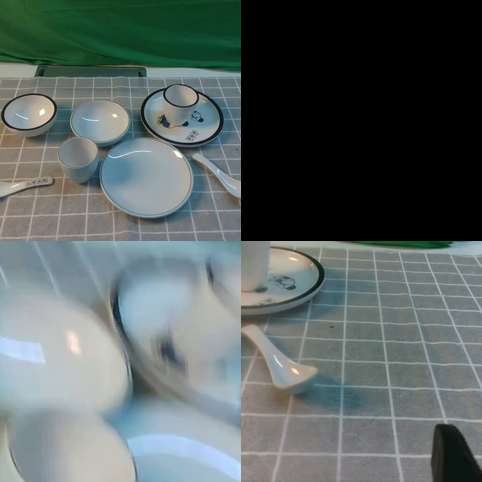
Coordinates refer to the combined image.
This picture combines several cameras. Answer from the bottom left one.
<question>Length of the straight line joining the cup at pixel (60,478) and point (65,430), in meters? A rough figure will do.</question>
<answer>Roughly 0.03 meters.</answer>
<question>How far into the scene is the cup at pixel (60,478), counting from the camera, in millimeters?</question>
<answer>Roughly 368 millimeters.</answer>
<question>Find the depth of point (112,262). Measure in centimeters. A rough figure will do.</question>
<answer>Roughly 64 centimeters.</answer>
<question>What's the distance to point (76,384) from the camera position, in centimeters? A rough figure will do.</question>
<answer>Roughly 49 centimeters.</answer>
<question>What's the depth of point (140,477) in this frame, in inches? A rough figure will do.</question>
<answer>Roughly 17 inches.</answer>
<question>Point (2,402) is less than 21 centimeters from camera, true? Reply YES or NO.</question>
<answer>NO.</answer>
